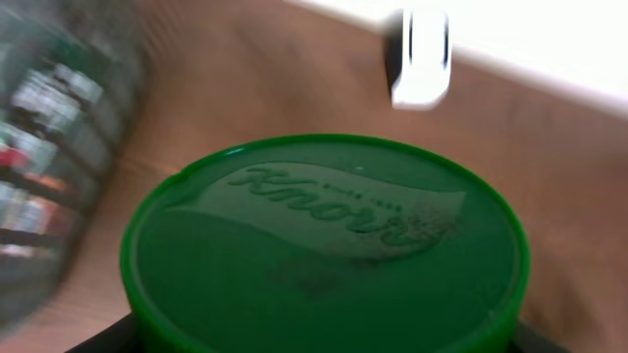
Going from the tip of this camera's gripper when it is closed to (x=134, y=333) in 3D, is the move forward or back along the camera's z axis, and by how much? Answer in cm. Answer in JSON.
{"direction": "back", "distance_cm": 3.4}

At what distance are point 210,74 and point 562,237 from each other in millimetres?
656

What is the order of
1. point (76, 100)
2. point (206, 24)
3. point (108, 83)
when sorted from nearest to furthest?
point (76, 100)
point (108, 83)
point (206, 24)

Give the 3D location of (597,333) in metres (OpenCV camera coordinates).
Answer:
(0.472, 0.265, 0.532)

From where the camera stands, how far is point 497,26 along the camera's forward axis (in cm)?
54.7

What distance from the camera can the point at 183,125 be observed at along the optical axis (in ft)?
1.425

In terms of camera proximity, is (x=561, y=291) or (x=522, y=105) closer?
(x=561, y=291)

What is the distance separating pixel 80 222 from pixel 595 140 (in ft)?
2.942

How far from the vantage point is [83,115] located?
299 millimetres

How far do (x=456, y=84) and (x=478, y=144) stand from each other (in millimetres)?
118

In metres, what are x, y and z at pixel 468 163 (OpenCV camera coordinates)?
(0.262, -0.023, 0.548)

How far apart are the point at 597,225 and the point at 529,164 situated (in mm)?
176

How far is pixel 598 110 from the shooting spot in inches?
26.65

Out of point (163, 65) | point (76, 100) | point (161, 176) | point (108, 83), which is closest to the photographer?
point (76, 100)

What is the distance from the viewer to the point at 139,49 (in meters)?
0.430

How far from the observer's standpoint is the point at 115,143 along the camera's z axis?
0.388 metres

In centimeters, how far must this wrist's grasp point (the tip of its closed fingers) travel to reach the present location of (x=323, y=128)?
40.9

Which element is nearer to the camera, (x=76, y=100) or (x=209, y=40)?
(x=76, y=100)

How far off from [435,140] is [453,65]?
0.168 meters

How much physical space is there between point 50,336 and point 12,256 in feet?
0.457

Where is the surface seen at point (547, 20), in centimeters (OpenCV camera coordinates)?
(38.0, -25.8, 51.9)

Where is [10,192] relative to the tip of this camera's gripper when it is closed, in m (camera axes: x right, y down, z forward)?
(-0.224, -0.022, 0.136)

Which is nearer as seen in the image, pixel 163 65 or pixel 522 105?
pixel 163 65

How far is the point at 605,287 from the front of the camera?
0.562 metres

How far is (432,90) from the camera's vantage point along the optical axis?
0.515m

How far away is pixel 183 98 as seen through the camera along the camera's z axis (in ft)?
1.455

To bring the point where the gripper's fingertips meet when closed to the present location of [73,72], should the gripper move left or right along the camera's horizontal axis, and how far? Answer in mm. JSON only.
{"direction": "left", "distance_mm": 212}
